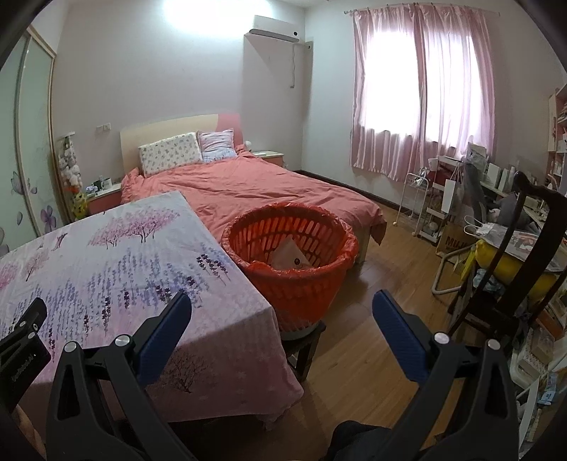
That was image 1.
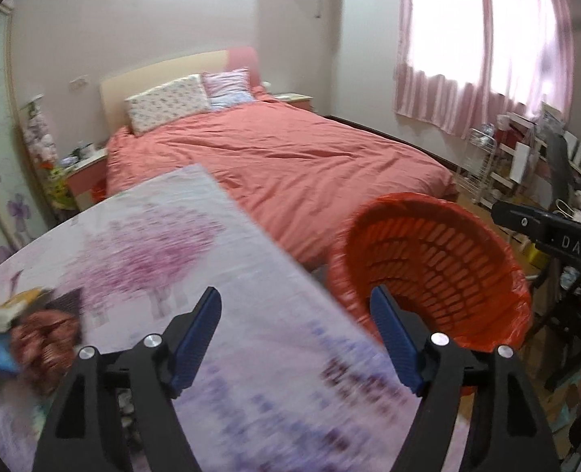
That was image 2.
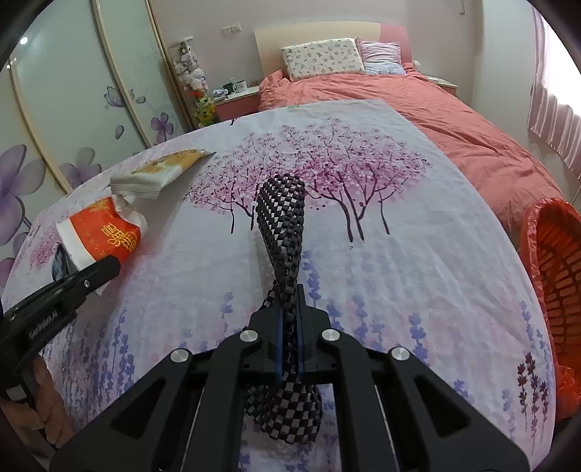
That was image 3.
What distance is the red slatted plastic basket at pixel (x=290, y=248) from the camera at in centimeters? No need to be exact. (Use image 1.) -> Approx. 57 cm.
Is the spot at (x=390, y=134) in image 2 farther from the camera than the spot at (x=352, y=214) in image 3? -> Yes.
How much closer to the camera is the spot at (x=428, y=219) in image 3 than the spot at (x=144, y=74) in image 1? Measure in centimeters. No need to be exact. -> 138 cm.
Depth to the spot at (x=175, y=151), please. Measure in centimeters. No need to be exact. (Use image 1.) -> Approx. 196 cm.
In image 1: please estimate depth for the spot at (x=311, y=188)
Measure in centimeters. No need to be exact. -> Approx. 145 cm.
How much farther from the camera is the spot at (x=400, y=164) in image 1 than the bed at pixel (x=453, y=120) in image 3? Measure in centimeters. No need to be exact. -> 128 cm.
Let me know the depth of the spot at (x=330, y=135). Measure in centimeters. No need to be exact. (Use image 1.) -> Approx. 284 cm.
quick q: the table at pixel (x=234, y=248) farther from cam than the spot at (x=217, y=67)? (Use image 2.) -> No.
